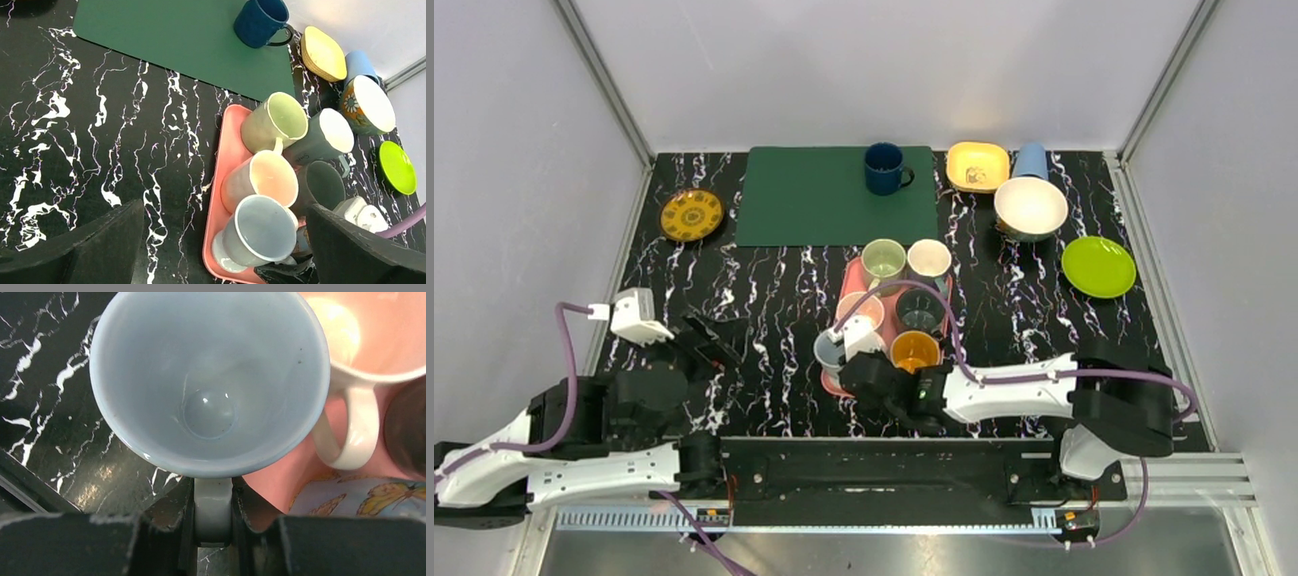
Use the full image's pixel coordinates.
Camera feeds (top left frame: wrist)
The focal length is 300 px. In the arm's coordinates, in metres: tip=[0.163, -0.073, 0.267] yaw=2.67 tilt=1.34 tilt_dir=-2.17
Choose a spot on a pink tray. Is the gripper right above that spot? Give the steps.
Pink tray: pixel (214, 208)
Spot straight below the gripper: (118, 268)
Gap right in the image ≈ 0.125 m
Gap up in the image ≈ 0.098 m
Image right, in the arm's axes = (cos(yaw), sin(yaw)) = (cos(2.67), sin(2.67)) = (-0.891, 0.454)
Image up, in the arm's axes = (-sin(yaw), cos(yaw)) = (-0.454, -0.891)
Move = gap right * image right + gap up * image up = 0.125 * (-0.891, 0.454) + 0.098 * (-0.454, -0.891) = (-0.156, -0.031) m
New position = tip + move = (0.163, -0.073) + (-0.156, -0.031) = (0.007, -0.104) m
Distance to move = sqrt((-0.156)^2 + (-0.031)^2) = 0.159 m
Lined up (within 0.02 m)? 0.159 >= 0.02, so no
